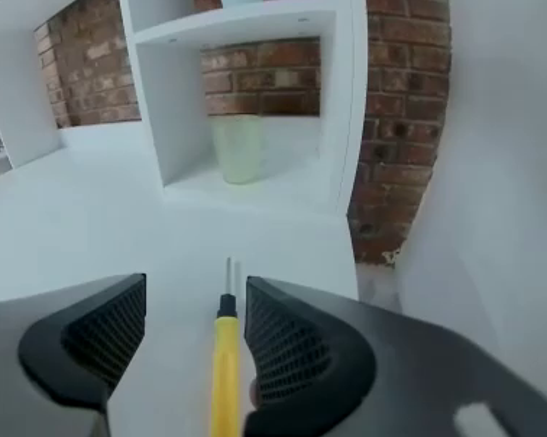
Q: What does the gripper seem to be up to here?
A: Picking up a screwdriver
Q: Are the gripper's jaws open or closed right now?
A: The gripper is open.
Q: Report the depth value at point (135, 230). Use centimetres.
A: Approx. 26.9 centimetres.
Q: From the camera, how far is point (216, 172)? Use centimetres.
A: Approx. 38.0 centimetres.
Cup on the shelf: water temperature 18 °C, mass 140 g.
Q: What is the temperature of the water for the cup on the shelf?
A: 18 °C
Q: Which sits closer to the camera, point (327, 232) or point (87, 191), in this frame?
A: Point (327, 232).
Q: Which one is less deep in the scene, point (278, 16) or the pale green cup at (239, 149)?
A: Point (278, 16).
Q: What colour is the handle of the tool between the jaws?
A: Yellow
